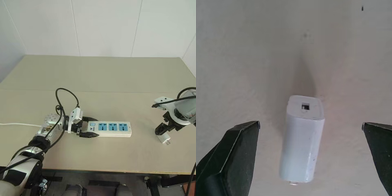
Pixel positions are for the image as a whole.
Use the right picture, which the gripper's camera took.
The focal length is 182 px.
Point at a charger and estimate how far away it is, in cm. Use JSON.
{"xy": [302, 137], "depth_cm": 10.9}
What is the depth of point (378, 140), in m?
0.088
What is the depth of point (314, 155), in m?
0.116
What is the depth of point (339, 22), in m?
0.119
